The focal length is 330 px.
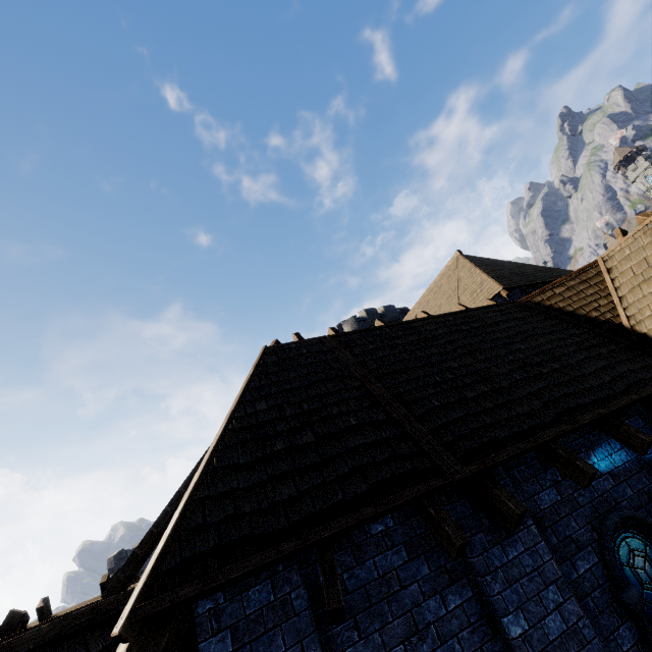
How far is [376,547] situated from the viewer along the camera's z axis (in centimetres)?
371

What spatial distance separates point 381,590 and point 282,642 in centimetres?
114

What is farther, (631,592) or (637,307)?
(637,307)

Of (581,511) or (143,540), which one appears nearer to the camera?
(581,511)

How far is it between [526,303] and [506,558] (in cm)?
699

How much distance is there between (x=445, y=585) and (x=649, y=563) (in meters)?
3.13

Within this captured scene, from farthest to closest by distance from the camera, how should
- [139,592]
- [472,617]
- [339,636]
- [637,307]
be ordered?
[637,307], [472,617], [339,636], [139,592]

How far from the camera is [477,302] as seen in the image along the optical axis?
57.6 ft

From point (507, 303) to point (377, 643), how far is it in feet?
26.7

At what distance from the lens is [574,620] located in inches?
142

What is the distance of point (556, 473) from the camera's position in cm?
478

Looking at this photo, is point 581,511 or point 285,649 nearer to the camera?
point 285,649

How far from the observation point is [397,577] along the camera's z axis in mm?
3602

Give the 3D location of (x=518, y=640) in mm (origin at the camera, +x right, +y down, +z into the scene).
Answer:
(1990, 3257, 3379)

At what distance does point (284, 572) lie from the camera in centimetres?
321

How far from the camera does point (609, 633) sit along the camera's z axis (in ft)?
12.5

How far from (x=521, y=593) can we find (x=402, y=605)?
4.44 ft

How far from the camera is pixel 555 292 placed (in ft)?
28.7

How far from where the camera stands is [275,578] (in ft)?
10.4

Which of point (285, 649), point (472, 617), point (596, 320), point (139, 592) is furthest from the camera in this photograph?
point (596, 320)

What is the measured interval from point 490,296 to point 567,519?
1357cm

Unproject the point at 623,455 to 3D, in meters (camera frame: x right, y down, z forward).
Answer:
(4.80, 2.09, 5.25)

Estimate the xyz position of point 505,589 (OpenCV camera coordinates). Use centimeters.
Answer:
(199, 291, 360)
